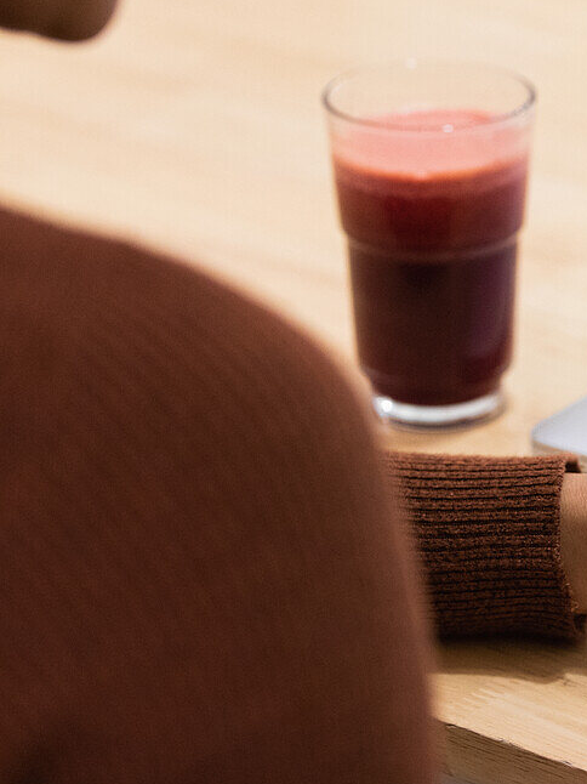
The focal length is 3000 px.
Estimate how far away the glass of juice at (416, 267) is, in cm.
115.7
